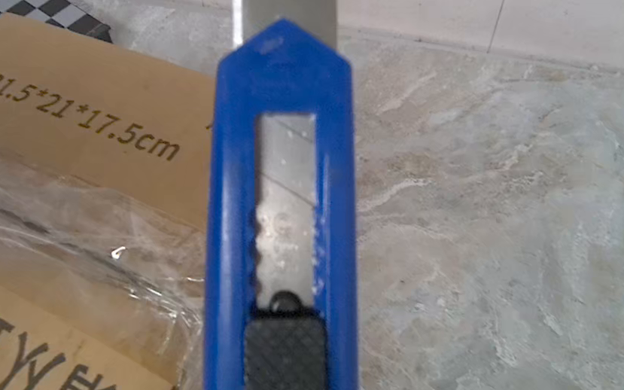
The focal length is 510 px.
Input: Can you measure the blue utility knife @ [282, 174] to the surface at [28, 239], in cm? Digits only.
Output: 14.9
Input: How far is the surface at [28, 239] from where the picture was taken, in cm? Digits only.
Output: 18.8
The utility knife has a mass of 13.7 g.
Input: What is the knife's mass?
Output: The knife's mass is 13.7 g.
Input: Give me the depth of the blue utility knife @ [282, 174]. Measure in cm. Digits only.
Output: 8.3
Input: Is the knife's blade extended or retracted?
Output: Extended
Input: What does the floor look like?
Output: Grey, marbled stone or tile
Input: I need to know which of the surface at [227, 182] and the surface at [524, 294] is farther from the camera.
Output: surface at [524, 294]
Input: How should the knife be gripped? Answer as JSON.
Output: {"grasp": "sides of the plastic body", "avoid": "blade", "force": "firm"}
